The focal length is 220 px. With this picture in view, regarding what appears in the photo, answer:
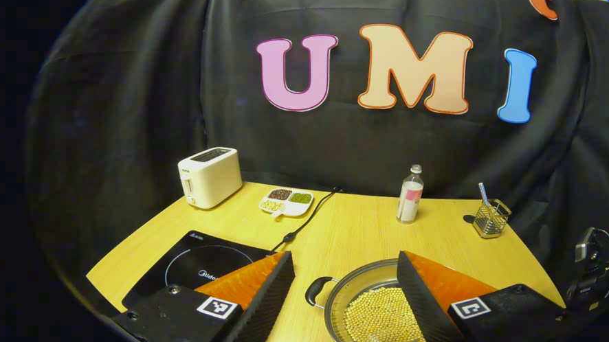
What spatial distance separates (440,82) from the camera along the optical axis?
479mm

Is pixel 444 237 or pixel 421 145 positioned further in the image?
pixel 421 145

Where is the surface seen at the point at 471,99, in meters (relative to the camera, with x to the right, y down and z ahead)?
(0.476, -0.235, 0.471)

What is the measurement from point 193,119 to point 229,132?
170 millimetres

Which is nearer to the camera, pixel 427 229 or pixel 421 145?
pixel 427 229

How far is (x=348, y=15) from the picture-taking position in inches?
19.66

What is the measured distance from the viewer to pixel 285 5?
0.556 meters

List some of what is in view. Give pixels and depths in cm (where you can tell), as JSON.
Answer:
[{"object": "divided white dish", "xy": [285, 201], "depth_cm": 68.4}, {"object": "white toaster", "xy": [209, 176], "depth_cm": 63.6}, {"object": "clear bottle", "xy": [410, 194]}, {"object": "wire holder", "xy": [491, 219]}]

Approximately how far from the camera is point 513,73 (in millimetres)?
365

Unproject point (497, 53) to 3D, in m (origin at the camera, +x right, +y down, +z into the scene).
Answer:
(0.543, -0.392, 0.362)

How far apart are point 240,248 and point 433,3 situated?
0.887m

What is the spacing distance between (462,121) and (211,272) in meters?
0.768

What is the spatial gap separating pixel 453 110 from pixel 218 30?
940mm

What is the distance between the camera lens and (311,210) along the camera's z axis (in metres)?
0.655

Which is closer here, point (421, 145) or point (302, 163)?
point (421, 145)

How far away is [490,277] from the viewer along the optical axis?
29.3cm

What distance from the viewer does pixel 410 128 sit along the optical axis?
1.934ft

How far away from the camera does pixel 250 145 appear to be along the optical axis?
2.820ft
